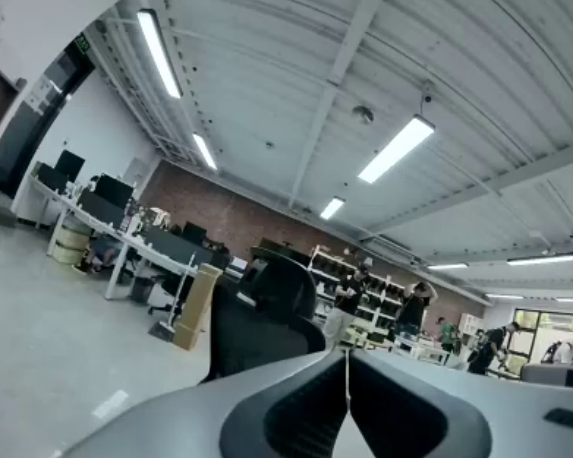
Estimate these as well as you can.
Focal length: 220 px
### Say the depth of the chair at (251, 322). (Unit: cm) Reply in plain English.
From where the picture was taken, the chair at (251, 322) is about 69.8 cm away.

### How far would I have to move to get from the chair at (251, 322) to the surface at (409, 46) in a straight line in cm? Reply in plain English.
Measured point to point, the chair at (251, 322) and the surface at (409, 46) are 199.2 cm apart.

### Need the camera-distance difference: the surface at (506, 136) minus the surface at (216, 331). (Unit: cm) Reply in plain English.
The range offset of the surface at (506, 136) beyond the surface at (216, 331) is 45.6 cm.

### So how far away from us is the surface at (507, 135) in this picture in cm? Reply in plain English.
Along the camera's viewing axis, the surface at (507, 135) is 126.8 cm out.

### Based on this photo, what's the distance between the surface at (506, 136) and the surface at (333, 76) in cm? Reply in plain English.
Straight-line distance, the surface at (506, 136) to the surface at (333, 76): 164.5 cm.

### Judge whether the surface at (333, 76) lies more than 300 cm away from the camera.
No

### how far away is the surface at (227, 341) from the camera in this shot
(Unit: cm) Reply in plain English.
From the viewpoint of this photo, the surface at (227, 341) is 78.9 cm away.

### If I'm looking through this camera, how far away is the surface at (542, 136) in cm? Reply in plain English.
The distance between the lens and the surface at (542, 136) is 101.5 cm.

